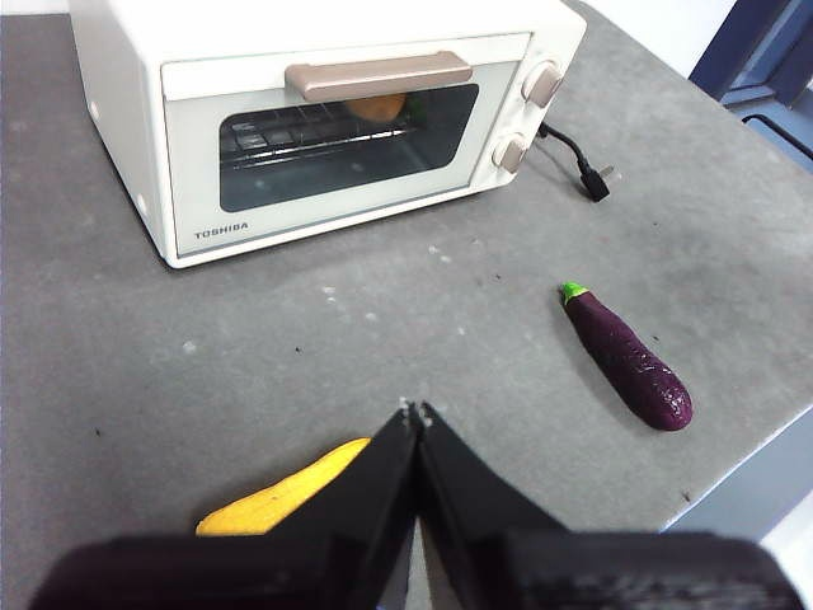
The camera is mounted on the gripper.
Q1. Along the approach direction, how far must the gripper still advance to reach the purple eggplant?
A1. ~0.321 m

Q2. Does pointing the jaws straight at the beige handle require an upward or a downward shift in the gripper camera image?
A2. up

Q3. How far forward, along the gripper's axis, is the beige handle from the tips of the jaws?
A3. ~0.288 m

